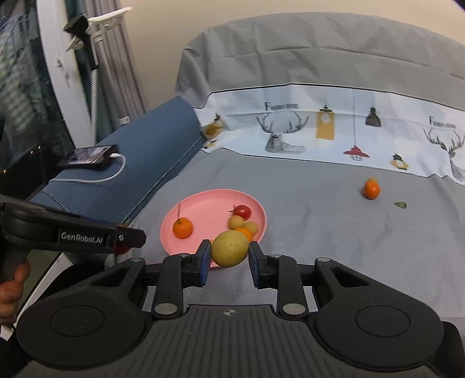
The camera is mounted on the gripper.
Input: Before the grasp: does the orange @ (183,227) fit within a 9 centimetres grip aperture?
Output: Yes.
Input: Is the yellowish round fruit @ (230,247) or is the pink plate the farther one from the camera?
Output: The pink plate.
